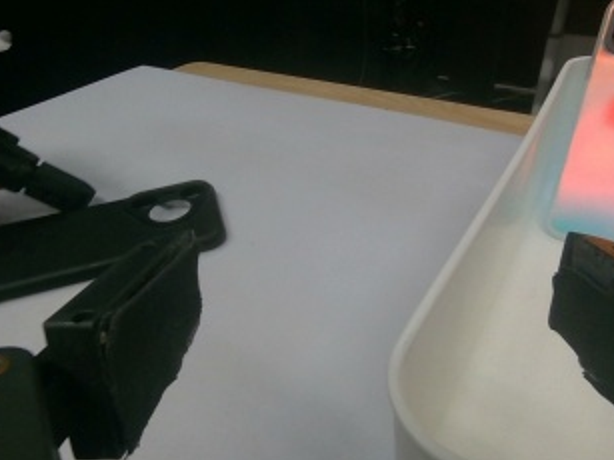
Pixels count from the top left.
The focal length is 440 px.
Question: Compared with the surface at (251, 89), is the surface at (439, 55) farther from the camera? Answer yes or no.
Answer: Yes

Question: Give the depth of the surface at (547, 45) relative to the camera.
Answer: 55.7 inches

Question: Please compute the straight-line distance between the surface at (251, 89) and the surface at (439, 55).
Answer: 68.7 inches

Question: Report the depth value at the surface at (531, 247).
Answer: 10.2 inches

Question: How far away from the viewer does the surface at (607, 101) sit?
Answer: 9.7 inches

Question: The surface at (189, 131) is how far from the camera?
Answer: 17.6 inches

